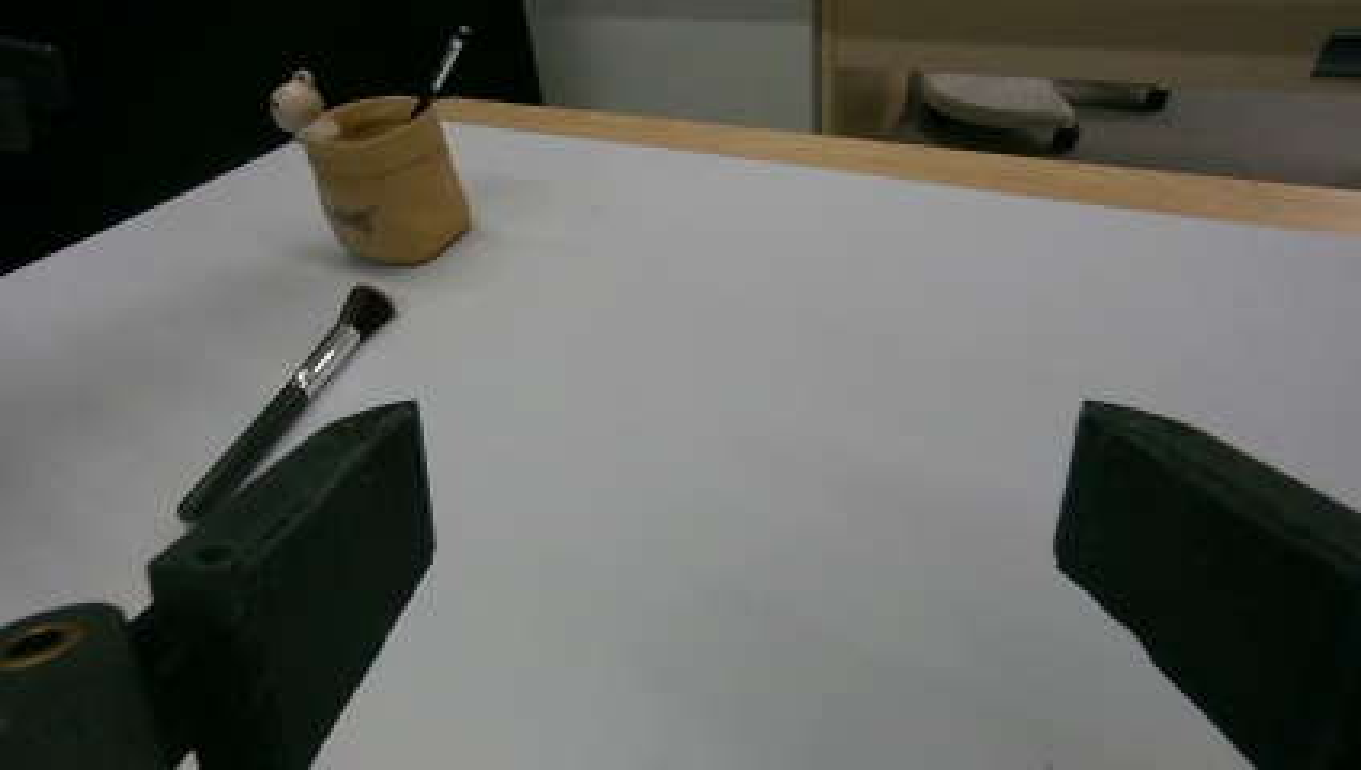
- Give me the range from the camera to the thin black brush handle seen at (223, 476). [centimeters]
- 28.3 centimeters
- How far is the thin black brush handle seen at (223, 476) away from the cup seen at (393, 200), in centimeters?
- 17.6 centimeters
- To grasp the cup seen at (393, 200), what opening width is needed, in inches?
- 3.1 inches
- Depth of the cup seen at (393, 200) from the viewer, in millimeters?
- 387 millimeters
